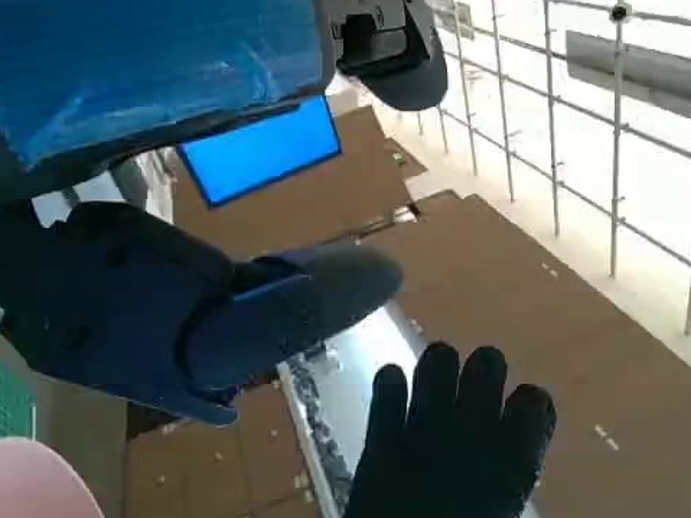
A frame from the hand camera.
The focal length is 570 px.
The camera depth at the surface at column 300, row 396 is 3.1 m.
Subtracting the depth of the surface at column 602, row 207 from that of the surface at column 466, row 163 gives 1.3 m.
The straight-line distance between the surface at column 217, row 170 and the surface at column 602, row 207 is 2.8 m.
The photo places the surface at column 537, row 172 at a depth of 4.0 m.
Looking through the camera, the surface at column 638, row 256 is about 3.3 m away.
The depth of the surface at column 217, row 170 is 1.4 m.
